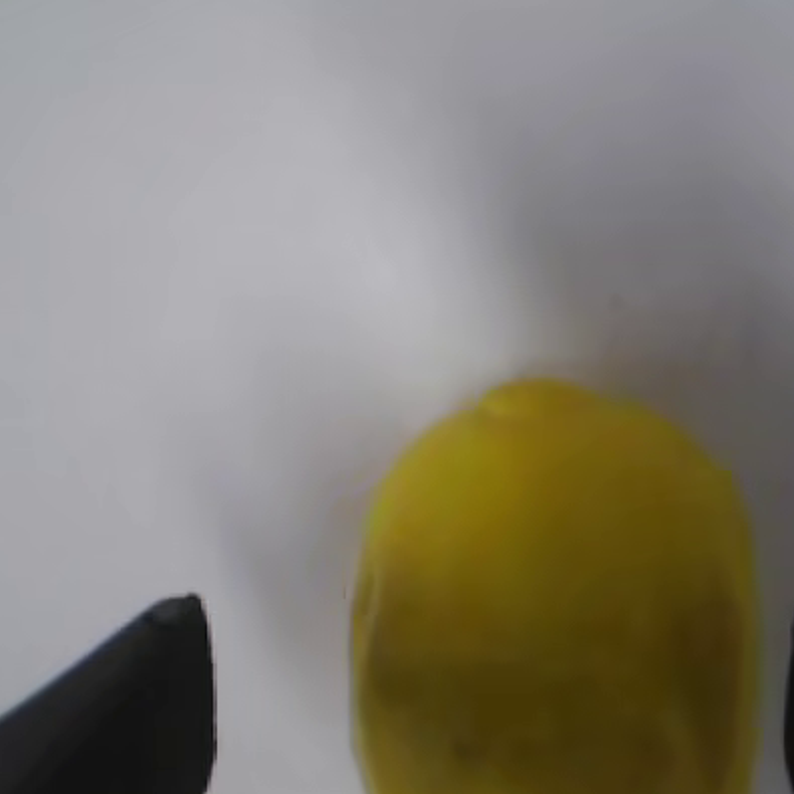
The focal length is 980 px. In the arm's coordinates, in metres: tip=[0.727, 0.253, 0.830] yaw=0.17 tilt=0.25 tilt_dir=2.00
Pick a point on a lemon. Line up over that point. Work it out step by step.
Lemon: at (551, 650)
Going straight down, the gripper lands at: (498, 676)
Offset right in the image ~ 0.006 m
Offset up in the image ~ 0.008 m
Image right, in the arm's axes = (cos(yaw), sin(yaw)) = (cos(0.17), sin(0.17)) = (0.986, 0.169)
Image up, in the arm's axes = (-sin(yaw), cos(yaw)) = (-0.169, 0.986)
Move = offset right * image right + offset up * image up = 0.006 * (0.986, 0.169) + 0.008 * (-0.169, 0.986) = (0.005, 0.009) m
New position = tip + move = (0.727, 0.253) + (0.005, 0.009) = (0.732, 0.262) m
Length of the move = sqrt(0.005**2 + 0.009**2) = 0.010 m
Lined up before the move (within 0.02 m)? 0.010 < 0.02, so yes
